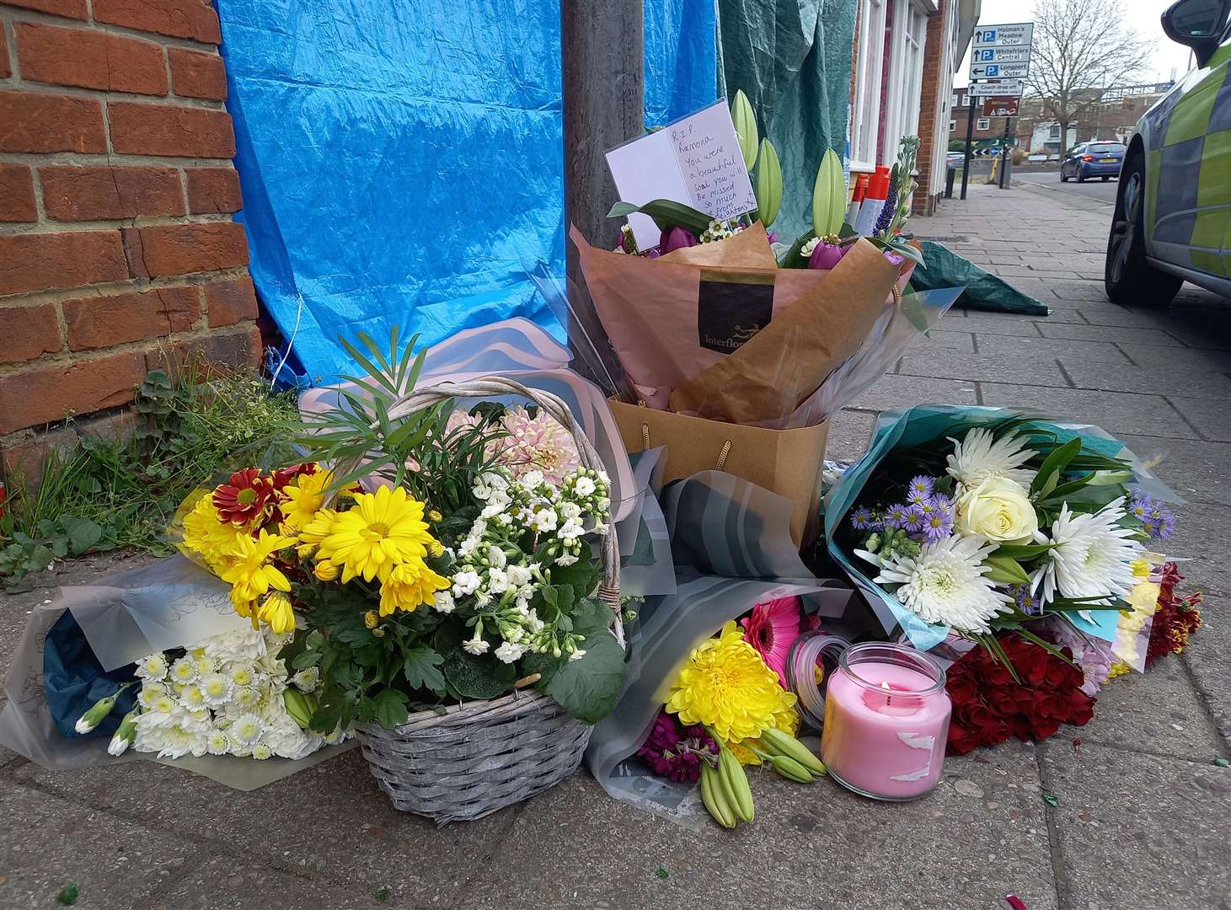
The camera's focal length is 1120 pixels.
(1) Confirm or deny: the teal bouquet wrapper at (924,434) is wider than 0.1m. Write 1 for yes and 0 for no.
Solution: 1
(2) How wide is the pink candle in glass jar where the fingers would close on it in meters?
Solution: 0.099m
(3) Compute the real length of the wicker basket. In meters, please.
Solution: 0.325m
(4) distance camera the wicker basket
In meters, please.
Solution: 0.826m
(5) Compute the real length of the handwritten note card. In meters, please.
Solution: 0.121m
